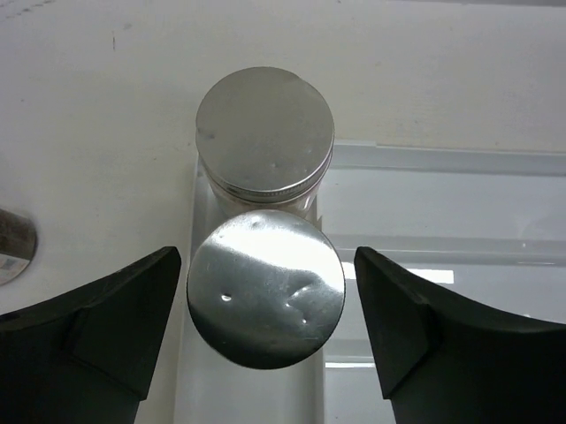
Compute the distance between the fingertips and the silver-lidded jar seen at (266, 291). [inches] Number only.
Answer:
1.1
